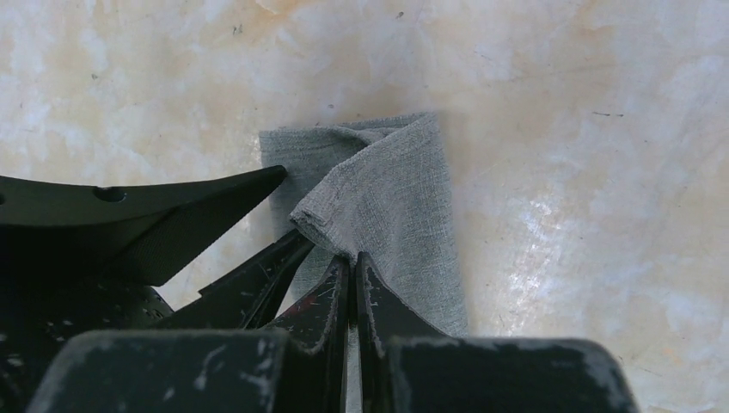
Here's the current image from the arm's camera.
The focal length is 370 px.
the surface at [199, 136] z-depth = 21 centimeters
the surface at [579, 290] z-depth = 18 centimeters
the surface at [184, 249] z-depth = 15 centimeters
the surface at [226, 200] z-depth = 15 centimeters
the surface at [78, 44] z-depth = 22 centimeters
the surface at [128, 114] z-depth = 22 centimeters
